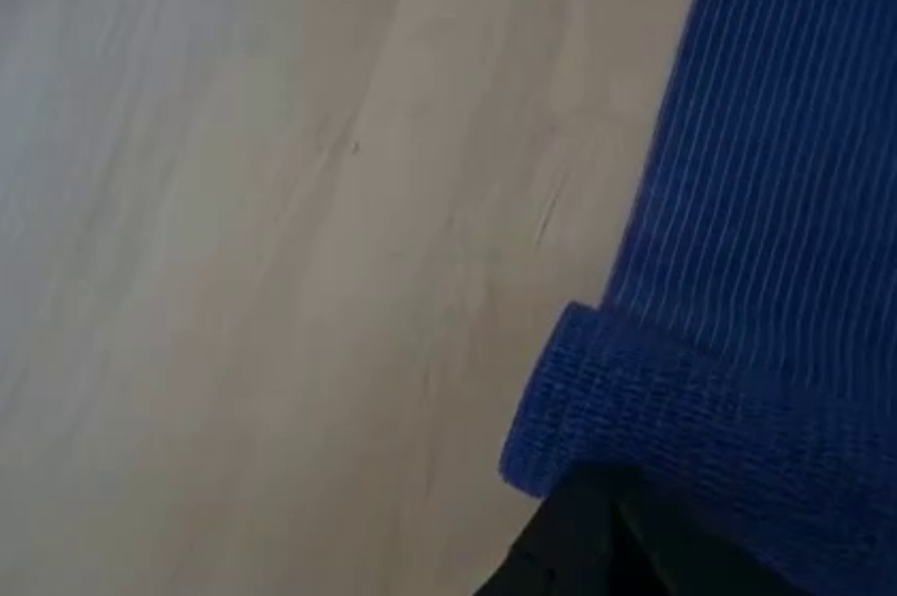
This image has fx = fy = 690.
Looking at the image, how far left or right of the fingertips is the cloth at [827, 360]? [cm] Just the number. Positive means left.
-4.5
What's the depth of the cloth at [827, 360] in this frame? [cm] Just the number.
13.5
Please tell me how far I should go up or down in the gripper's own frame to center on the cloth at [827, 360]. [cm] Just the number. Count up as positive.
+1.3
